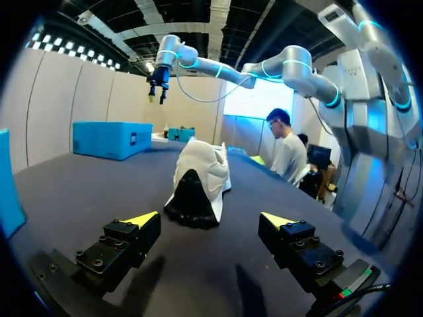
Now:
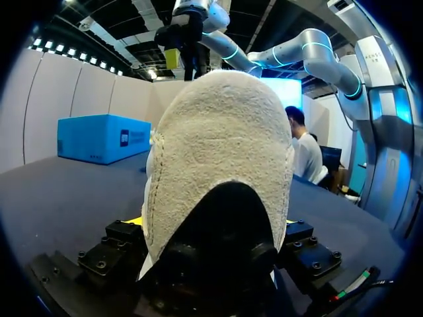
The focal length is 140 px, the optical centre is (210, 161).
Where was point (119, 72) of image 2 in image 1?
[117, 65]
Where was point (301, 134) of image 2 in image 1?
[287, 134]
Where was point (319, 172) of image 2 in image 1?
[301, 170]
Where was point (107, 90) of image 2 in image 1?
[106, 85]
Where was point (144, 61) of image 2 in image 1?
[142, 53]
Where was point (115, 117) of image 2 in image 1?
[127, 124]
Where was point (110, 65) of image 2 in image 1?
[107, 57]
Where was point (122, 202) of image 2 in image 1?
[143, 186]
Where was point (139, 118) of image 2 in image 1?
[136, 112]
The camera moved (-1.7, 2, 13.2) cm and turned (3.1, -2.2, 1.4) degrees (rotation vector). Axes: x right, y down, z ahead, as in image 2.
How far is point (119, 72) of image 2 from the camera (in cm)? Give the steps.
In image 1: (117, 65)
Lens distortion: too large to triangulate
Depth ≈ 355.8 cm
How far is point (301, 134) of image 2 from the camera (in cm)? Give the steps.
In image 1: (287, 134)
Lens distortion: too large to triangulate
Depth ≈ 92.5 cm
